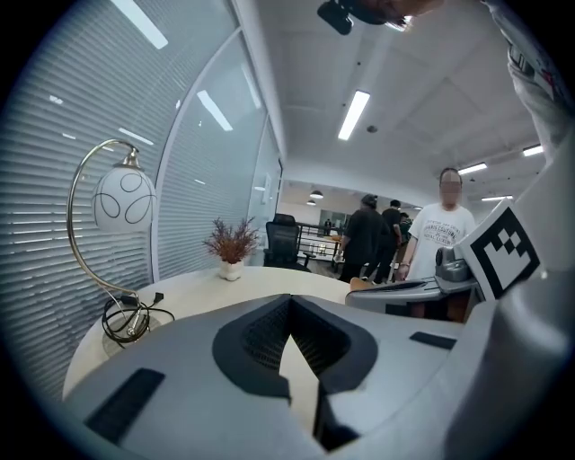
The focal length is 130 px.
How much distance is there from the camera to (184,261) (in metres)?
0.63

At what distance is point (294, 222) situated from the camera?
1983mm

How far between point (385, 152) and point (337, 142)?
4.782 ft

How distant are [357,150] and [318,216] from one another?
2.22 m

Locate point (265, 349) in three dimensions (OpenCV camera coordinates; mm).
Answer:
(-14, 73, 66)

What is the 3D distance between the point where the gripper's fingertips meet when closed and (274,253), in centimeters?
176.4

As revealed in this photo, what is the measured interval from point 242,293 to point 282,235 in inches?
56.88

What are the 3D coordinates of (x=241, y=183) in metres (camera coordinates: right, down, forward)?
(-0.445, -0.421, 1.200)

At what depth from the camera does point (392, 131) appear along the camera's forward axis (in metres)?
2.32

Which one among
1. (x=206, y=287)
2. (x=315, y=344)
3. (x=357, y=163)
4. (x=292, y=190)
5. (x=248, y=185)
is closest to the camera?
(x=315, y=344)

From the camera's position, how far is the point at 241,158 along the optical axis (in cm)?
109.6

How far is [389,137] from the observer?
2.53m

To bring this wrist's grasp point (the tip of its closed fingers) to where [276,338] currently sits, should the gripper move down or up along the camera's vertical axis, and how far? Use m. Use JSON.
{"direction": "down", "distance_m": 0.023}

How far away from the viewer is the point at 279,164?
9.573 feet

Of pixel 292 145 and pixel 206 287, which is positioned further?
pixel 292 145

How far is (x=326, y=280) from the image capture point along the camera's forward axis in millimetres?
679

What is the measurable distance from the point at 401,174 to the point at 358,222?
3.30 m

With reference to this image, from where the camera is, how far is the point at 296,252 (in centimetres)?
192.6

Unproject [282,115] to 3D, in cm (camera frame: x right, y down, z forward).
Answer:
(-11.1, -206.3, 205.1)

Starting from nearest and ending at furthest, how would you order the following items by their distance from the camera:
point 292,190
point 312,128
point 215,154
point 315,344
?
point 315,344, point 215,154, point 312,128, point 292,190

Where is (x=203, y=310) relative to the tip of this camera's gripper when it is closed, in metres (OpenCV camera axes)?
(-0.260, 0.190, 0.217)

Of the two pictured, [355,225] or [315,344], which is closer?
[315,344]

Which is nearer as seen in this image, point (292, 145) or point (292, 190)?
point (292, 145)

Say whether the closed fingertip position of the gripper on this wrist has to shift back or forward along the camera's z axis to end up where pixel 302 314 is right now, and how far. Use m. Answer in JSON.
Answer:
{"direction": "back", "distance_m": 0.024}

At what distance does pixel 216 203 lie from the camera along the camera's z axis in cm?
87.9

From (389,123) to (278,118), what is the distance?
8.054 ft

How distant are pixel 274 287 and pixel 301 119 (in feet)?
11.17
